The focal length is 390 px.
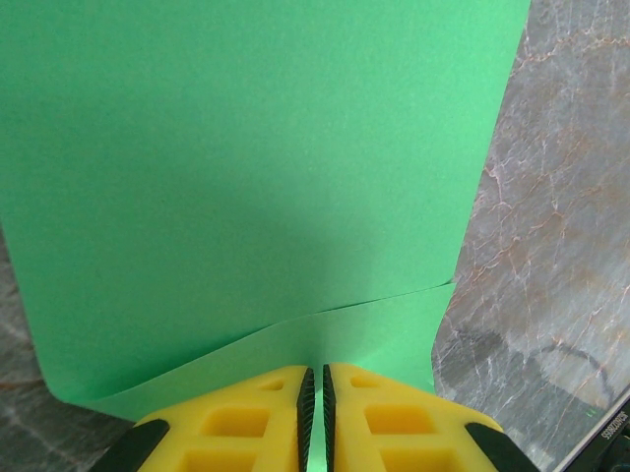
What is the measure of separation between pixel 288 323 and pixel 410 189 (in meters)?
0.04

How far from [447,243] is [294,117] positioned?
0.06 meters

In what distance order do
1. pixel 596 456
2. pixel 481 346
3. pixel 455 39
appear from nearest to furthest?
1. pixel 455 39
2. pixel 481 346
3. pixel 596 456

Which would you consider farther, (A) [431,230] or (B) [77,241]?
(A) [431,230]

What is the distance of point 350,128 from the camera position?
7.5cm

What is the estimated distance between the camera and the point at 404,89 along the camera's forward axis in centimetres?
8.0

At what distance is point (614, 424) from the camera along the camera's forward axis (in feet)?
1.12

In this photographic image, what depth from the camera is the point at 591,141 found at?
142mm

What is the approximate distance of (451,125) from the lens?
0.302 feet

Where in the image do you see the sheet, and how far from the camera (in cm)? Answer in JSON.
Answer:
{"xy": [246, 147], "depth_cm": 6.5}

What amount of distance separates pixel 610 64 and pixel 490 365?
11.7cm

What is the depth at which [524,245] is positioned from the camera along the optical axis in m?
0.14

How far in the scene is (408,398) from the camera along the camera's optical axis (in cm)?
7.1

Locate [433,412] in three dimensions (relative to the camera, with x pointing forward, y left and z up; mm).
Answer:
(67, -21, -30)

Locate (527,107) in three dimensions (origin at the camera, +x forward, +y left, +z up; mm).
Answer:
(110, -62, 37)

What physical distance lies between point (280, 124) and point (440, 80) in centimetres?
4.2

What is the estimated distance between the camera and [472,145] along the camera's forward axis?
0.10 m

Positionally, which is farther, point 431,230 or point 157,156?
point 431,230
